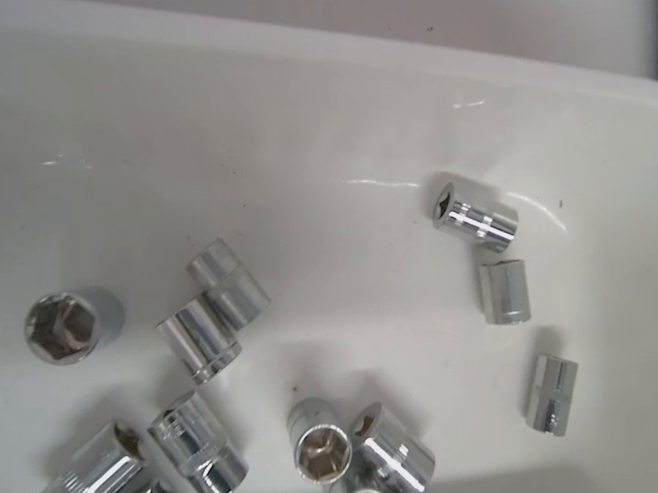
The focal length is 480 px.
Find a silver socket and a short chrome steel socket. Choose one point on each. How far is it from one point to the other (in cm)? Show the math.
Silver socket: at (188, 430), depth ≈ 14.7 cm
Short chrome steel socket: at (107, 460), depth ≈ 14.1 cm
Difference across the image ≈ 2.3 cm
Depth difference = 14.7 - 14.1 = 0.6 cm
Total distance = sqrt(difference across the image^2 + depth difference^2) = sqrt(2.3^2 + 0.6^2) = 2.4 cm
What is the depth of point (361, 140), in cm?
15.0
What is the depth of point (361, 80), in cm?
10.9
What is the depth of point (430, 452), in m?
0.168
